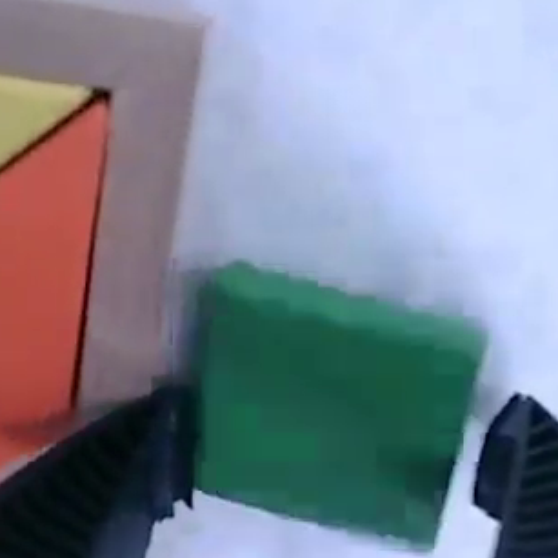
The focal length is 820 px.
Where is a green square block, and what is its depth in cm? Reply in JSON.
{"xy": [333, 398], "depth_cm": 12.3}
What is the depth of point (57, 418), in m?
0.13
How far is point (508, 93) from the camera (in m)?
0.11
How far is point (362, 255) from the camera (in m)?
0.12
